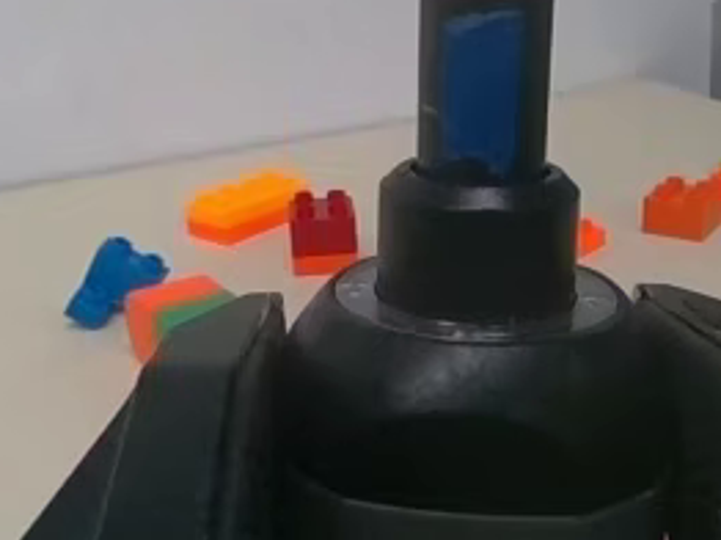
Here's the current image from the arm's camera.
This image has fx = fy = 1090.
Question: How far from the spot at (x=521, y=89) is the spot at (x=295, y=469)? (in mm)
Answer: 34 mm

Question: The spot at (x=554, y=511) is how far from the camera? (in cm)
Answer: 8.1 cm

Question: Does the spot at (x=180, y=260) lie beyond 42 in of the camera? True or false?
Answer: False

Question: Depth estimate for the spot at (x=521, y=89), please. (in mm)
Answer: 82 mm

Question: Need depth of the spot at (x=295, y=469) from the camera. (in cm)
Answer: 8.7 cm

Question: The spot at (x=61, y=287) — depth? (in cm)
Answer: 51.2 cm

